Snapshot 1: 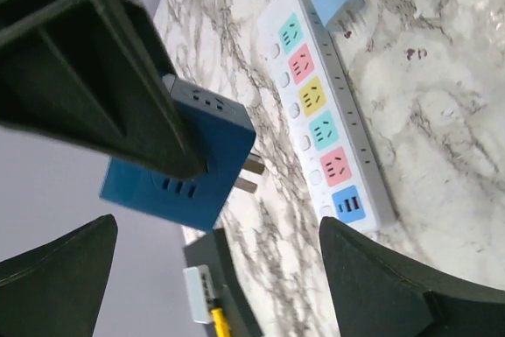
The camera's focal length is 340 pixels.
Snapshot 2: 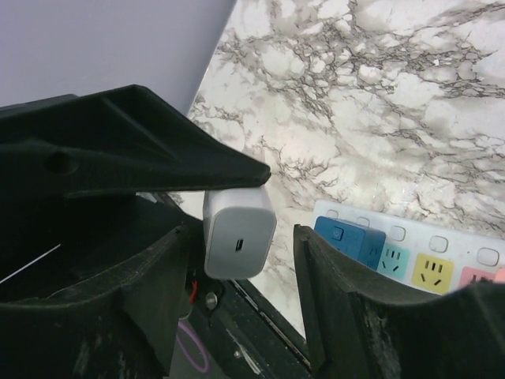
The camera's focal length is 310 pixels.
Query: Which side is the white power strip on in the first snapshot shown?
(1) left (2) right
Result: 2
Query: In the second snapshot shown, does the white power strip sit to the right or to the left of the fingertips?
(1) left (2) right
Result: 2
